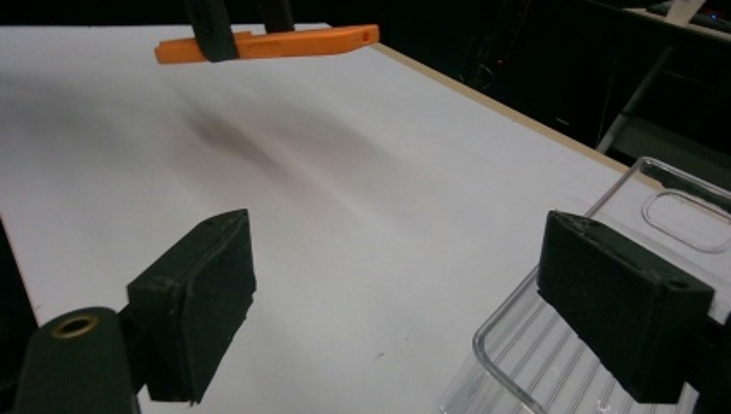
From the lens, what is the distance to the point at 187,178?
275mm

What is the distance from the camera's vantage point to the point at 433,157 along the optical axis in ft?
1.211

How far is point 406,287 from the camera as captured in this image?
234 millimetres

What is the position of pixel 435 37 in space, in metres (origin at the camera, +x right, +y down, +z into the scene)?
(0.313, -0.749, 1.656)

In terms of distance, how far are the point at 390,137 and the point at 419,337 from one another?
0.230m

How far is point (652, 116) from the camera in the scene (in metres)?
1.467

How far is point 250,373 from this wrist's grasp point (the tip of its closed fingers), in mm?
114

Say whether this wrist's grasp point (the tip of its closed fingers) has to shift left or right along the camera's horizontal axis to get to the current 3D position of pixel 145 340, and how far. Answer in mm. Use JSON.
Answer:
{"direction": "left", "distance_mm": 45}

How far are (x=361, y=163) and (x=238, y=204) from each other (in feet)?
0.388

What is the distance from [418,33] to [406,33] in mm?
54

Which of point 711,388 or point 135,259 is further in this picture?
point 135,259

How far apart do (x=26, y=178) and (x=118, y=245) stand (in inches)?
3.70

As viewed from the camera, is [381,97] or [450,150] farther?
[381,97]

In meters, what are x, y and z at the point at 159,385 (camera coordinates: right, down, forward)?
(-0.036, 0.032, 0.066)

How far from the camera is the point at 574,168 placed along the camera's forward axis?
0.412m

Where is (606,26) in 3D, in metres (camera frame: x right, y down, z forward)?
(1.014, -0.754, 1.561)

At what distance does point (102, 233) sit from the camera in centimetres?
22.2

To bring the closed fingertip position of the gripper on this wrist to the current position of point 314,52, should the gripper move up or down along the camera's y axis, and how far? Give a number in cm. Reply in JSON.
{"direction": "up", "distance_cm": 9.9}

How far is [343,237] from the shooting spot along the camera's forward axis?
0.259 metres

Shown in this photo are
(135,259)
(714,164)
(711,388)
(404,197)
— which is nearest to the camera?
(711,388)

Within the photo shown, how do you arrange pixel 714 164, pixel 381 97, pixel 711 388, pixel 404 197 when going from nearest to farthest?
1. pixel 711 388
2. pixel 404 197
3. pixel 381 97
4. pixel 714 164

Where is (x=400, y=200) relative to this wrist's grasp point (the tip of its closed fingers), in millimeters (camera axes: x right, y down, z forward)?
(20, -11, 191)

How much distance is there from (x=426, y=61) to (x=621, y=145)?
35.24 inches

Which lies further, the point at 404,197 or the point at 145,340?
the point at 404,197

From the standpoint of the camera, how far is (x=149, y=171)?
0.273m

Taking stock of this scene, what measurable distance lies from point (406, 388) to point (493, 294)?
0.093 m

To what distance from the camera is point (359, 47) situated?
0.766 ft
